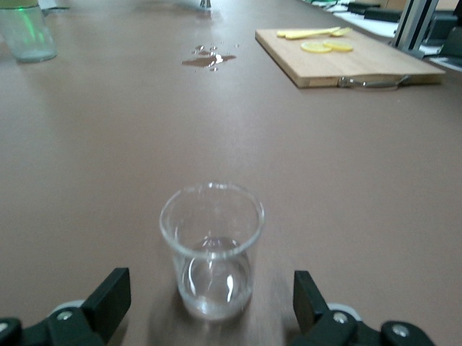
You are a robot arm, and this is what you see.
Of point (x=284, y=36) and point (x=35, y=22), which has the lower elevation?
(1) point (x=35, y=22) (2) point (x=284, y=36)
(2) point (x=284, y=36)
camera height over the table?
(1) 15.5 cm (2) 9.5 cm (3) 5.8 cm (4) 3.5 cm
(1) 15.5 cm
